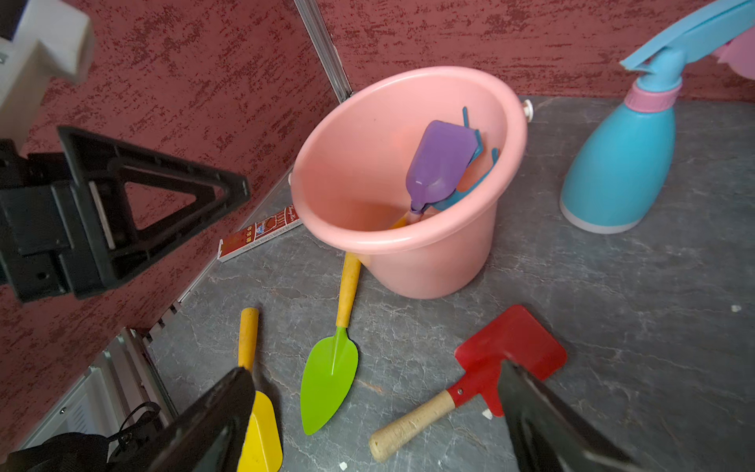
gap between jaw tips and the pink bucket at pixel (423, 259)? About 14.9 centimetres
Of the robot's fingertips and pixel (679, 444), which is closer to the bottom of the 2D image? Pixel (679, 444)
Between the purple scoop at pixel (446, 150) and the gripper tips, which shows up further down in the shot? The gripper tips
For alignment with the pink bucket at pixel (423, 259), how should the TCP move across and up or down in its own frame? 4.3 centimetres to the right / 3.8 centimetres down
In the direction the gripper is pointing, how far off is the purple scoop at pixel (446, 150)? About 23.8 centimetres
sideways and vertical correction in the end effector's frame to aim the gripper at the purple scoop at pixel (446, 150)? 8.0 centimetres to the right / 3.2 centimetres up
